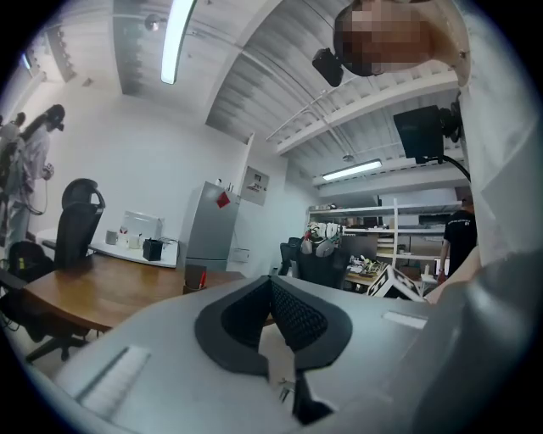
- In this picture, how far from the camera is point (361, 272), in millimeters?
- 1518 mm
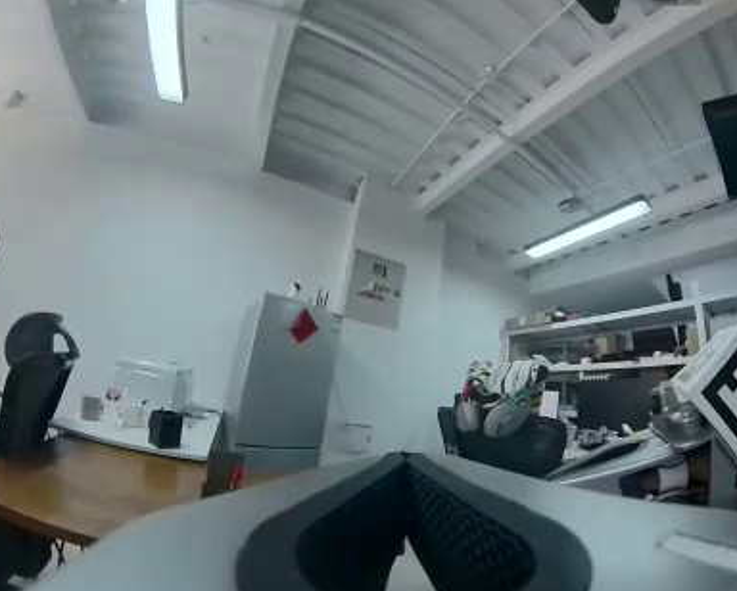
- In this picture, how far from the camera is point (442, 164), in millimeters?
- 2480 mm
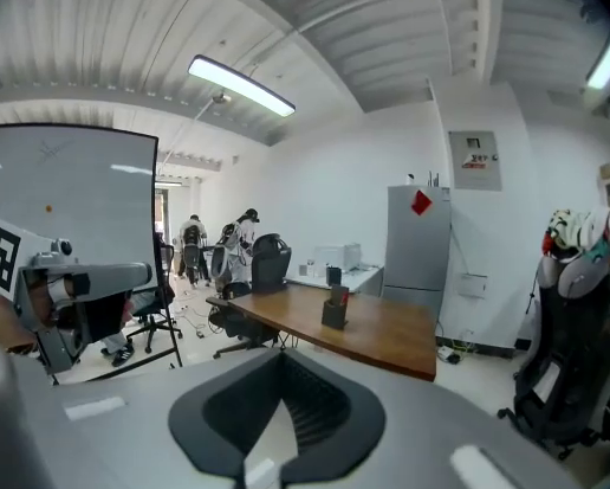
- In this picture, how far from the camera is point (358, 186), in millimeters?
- 2242 mm
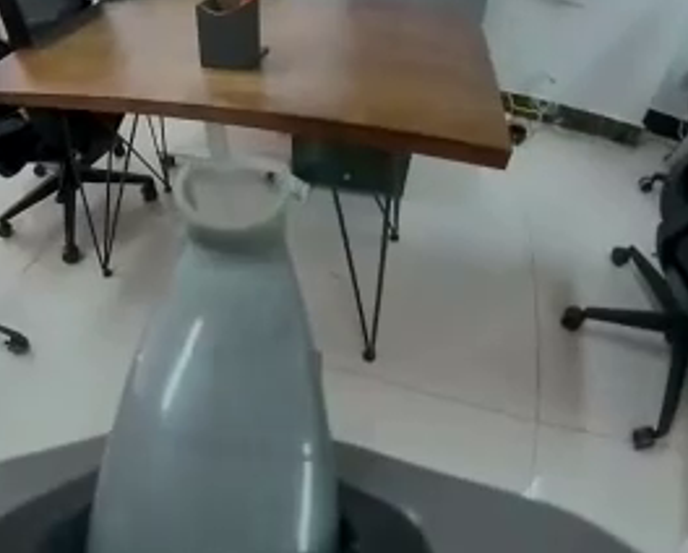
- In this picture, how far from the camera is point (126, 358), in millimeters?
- 986 mm
